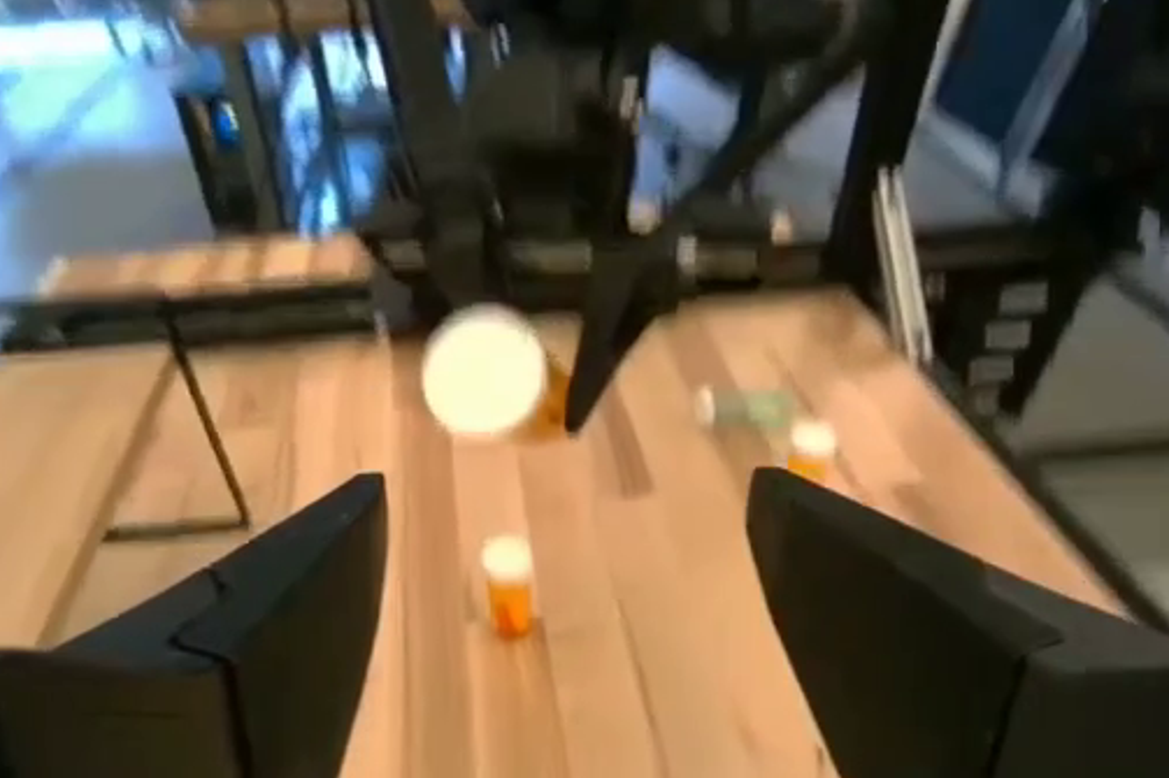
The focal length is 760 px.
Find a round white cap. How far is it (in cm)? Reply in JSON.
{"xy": [482, 354], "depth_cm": 26.4}
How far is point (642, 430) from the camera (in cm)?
55.0
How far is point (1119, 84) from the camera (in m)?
0.64
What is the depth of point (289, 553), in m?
0.08
